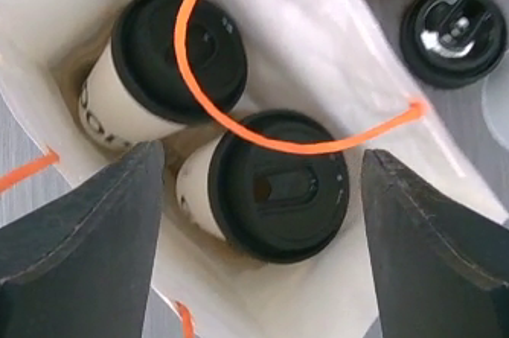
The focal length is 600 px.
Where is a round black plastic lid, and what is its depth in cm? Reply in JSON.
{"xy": [144, 57], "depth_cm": 33.4}
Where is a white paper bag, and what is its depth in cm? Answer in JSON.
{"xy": [290, 323], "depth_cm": 29.4}
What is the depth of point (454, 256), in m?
0.08
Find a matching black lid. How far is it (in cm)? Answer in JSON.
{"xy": [453, 29], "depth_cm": 50.5}
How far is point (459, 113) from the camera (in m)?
0.55
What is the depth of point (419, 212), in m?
0.10
